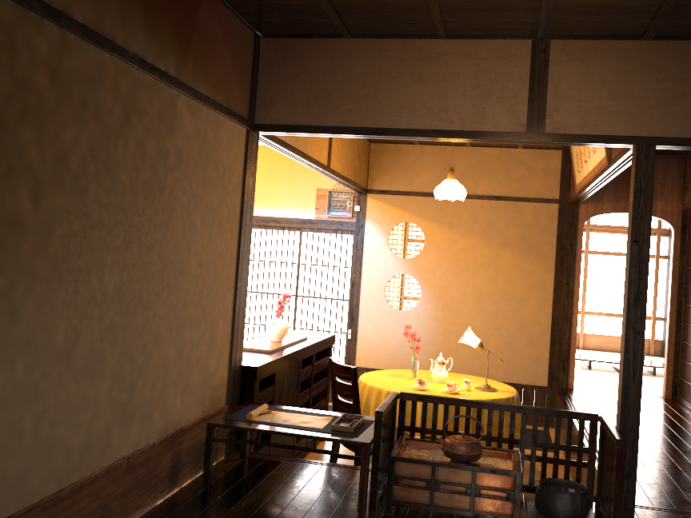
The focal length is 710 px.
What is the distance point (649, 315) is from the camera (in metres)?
15.5

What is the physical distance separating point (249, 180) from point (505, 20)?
1.77 metres

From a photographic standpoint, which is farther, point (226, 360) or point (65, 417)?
point (226, 360)

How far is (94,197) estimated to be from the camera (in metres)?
2.77

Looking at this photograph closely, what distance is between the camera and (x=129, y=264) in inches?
121

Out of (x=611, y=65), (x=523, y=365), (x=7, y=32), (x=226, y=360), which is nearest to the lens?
(x=7, y=32)

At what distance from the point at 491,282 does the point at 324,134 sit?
4.10 m

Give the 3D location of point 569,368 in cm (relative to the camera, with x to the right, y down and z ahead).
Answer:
(242, 118, 771)

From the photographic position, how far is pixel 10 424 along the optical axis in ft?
7.87

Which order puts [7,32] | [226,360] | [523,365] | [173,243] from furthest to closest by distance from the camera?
[523,365], [226,360], [173,243], [7,32]

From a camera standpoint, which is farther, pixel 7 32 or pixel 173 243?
pixel 173 243

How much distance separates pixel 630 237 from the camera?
3.93 meters

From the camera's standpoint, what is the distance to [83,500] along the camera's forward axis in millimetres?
2850

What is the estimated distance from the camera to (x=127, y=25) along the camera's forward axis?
9.51 feet

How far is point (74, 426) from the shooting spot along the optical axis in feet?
9.08

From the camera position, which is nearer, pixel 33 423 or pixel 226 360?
pixel 33 423

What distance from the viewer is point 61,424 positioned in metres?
2.68

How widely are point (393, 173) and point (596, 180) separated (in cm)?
298

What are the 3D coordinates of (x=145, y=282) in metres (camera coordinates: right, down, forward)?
(-0.91, 0.11, 3.22)

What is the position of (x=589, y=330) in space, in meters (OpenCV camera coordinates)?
(5.39, 1.58, 15.67)

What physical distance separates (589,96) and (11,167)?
305 cm

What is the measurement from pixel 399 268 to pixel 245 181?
402 centimetres

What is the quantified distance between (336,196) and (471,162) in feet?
5.24
